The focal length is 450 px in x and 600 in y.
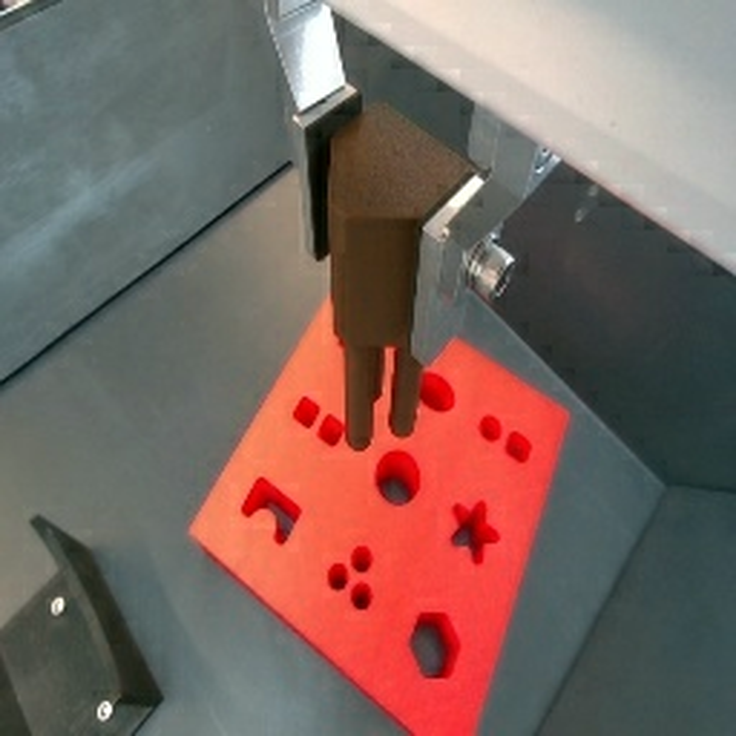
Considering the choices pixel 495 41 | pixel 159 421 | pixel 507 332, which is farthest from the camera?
pixel 507 332

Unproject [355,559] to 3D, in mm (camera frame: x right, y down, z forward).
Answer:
(-3, 111, 345)

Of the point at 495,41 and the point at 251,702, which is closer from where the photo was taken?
the point at 495,41

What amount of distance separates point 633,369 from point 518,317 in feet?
0.37

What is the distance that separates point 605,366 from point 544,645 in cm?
19.9

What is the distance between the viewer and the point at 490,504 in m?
0.36

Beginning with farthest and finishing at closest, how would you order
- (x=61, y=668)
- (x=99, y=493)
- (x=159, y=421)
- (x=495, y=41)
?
(x=159, y=421)
(x=99, y=493)
(x=61, y=668)
(x=495, y=41)

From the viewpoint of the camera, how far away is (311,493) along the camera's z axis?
0.36 m

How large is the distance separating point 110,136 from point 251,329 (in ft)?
0.69

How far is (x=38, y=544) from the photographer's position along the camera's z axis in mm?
382

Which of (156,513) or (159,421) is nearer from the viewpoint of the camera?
(156,513)

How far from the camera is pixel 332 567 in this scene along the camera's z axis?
337mm

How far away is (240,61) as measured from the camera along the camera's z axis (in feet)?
1.72

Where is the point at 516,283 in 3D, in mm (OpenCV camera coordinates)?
(161, -65, 459)

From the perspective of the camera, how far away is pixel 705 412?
37.1 cm

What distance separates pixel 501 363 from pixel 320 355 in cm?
19.2

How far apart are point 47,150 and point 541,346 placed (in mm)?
518

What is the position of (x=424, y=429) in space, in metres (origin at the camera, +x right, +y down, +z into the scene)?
(0.055, 0.039, 0.380)

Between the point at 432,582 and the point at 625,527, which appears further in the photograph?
the point at 625,527

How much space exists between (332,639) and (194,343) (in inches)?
10.51

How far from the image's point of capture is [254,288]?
49.2 cm

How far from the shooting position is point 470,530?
381 millimetres

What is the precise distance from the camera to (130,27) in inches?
18.45
